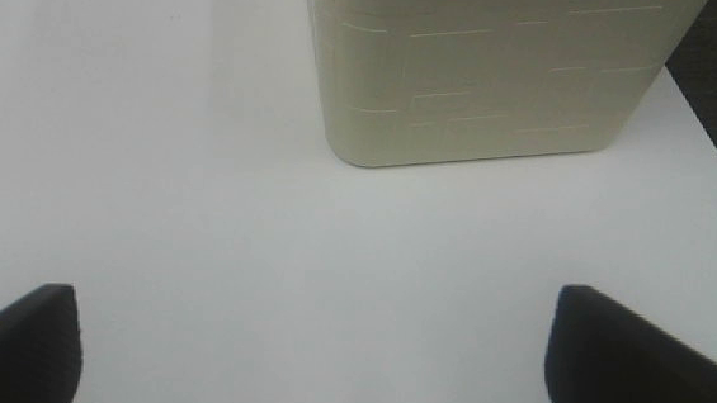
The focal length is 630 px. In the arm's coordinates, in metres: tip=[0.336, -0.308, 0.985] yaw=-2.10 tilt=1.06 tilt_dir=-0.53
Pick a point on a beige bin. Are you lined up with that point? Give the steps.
Beige bin: at (494, 20)
Where the gripper would land if lowered vertically: below the image
Offset right in the image ≈ 0.102 m
Offset up in the image ≈ 0.226 m
Image right, in the arm's axes = (cos(yaw), sin(yaw)) = (cos(-2.10), sin(-2.10)) = (-0.505, -0.863)
Image up, in the arm's axes = (-sin(yaw), cos(yaw)) = (0.863, -0.505)
Move = offset right * image right + offset up * image up = 0.102 * (-0.505, -0.863) + 0.226 * (0.863, -0.505) = (0.144, -0.202) m
Goal = tip + move = (0.336, -0.308) + (0.144, -0.202) = (0.480, -0.510) m
Distance to move = sqrt(0.144^2 + (-0.202)^2) = 0.248 m
Lined up (within 0.02 m)? 0.248 >= 0.02, so no
